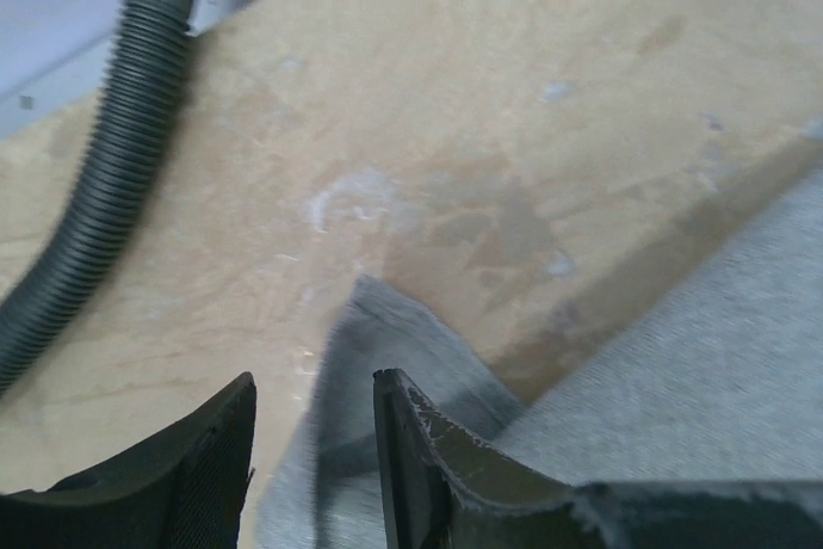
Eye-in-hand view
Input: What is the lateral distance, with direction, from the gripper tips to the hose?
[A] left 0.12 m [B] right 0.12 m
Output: A
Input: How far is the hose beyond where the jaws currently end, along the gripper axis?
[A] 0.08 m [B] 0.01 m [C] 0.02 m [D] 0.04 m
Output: D
